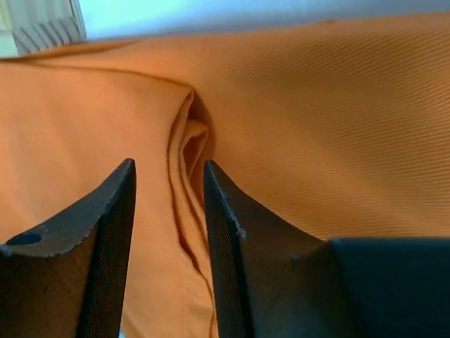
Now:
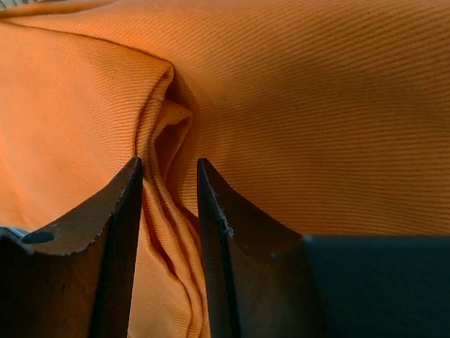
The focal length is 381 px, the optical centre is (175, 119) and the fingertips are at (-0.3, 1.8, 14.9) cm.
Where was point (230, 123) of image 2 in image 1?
[244, 135]
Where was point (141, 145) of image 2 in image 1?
[172, 154]
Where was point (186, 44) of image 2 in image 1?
[206, 71]
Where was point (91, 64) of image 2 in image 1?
[122, 93]
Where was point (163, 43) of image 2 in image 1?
[187, 71]
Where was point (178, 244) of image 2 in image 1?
[203, 241]
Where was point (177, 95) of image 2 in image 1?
[197, 113]
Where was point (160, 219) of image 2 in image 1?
[187, 218]
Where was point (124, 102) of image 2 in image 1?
[153, 121]
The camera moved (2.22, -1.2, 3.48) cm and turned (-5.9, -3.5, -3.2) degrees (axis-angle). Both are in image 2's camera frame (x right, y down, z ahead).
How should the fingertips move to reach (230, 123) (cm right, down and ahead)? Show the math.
In image 1: (244, 135)
Lens distortion: small
With the camera's turn undone = (244, 135) rotated by (5.9, 3.5, 3.2) degrees = (268, 100)
Disparity in x = 268 - 230 = 38 px
Pixels from centre = 268 - 175 = 93 px
Depth = (focal length * move right - pixels from centre * move ahead) / disparity = (381 * 2.22 - 93 * 3.48) / 38 = (845.82 - 323.64) / 38 = 522.18 / 38 = 13.7 cm
Right of the camera = (x - centre x) * depth / focal length = (230 - 175) * 13.7 / 381 = 2.0 cm
Down from the camera = (y - centre y) * depth / focal length = (123 - 119) * 13.7 / 381 = 0.1 cm
Offset = (right, down, depth) - fingertips = (2.0, 0.1, 13.7) - (-0.3, 1.8, 14.9) = (2.3, -1.7, -1.2) cm
Between the fingers? no
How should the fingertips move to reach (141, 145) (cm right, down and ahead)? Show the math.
In image 1: (172, 154)
Lens distortion: small
With the camera's turn undone = (172, 154) rotated by (5.9, 3.5, 3.2) degrees = (194, 115)
Disparity in x = 194 - 141 = 53 px
Pixels from centre = 194 - 175 = 19 px
Depth = (focal length * move right - pixels from centre * move ahead) / disparity = (381 * 2.22 - 19 * 3.48) / 53 = (845.82 - 66.12) / 53 = 779.7 / 53 = 14.7 cm
Right of the camera = (x - centre x) * depth / focal length = (141 - 175) * 14.7 / 381 = -1.3 cm
Down from the camera = (y - centre y) * depth / focal length = (145 - 119) * 14.7 / 381 = 1.0 cm
Offset = (right, down, depth) - fingertips = (-1.3, 1.0, 14.7) - (-0.3, 1.8, 14.9) = (-1.0, -0.8, -0.2) cm
Between the fingers? yes
